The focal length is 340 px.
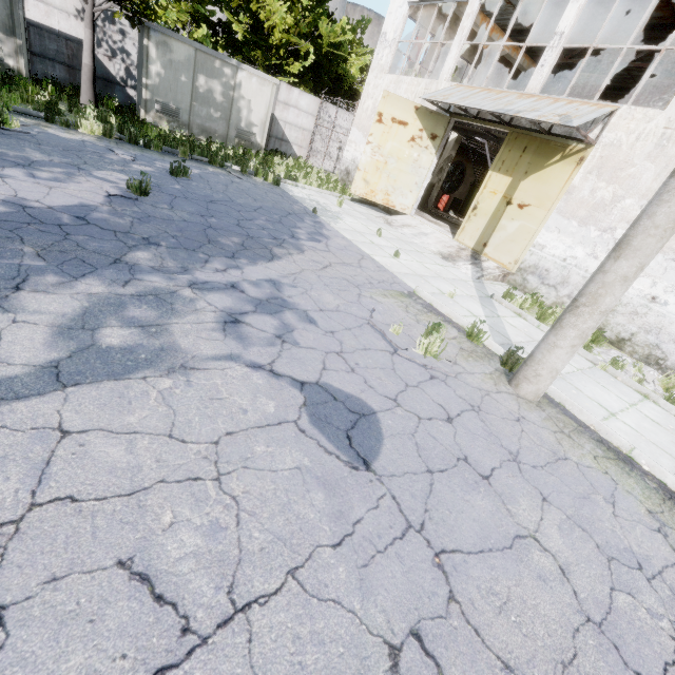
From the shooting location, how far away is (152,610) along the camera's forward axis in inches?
68.0

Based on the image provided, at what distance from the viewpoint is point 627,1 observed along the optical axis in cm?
1304

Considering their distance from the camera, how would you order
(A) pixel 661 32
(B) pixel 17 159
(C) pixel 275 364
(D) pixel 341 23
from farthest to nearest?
(D) pixel 341 23 > (A) pixel 661 32 > (B) pixel 17 159 > (C) pixel 275 364

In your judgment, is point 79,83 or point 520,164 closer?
point 520,164

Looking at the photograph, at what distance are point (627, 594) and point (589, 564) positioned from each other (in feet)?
0.98

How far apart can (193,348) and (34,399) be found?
1.31 metres

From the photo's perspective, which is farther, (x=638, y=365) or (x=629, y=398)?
(x=638, y=365)

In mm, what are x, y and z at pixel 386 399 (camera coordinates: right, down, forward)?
(563, 708, 3875)

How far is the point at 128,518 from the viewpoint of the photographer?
2.03 metres

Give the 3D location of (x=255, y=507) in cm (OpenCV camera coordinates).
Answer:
(-57, 118, 234)

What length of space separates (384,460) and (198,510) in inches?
63.1

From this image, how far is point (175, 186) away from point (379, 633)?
365 inches

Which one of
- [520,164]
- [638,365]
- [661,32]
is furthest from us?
[661,32]

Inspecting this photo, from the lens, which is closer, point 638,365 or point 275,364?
point 275,364

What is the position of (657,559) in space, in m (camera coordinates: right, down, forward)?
(3.02, 2.10, 3.19)

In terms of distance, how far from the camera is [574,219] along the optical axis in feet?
32.8

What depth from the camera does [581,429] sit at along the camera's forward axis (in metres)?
4.80

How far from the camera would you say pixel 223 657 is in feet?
5.47

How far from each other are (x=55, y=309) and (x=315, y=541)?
326cm

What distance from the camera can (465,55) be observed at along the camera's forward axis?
18625mm

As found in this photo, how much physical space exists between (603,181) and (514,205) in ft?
8.07

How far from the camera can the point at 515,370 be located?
5645mm

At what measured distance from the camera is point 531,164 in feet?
35.7
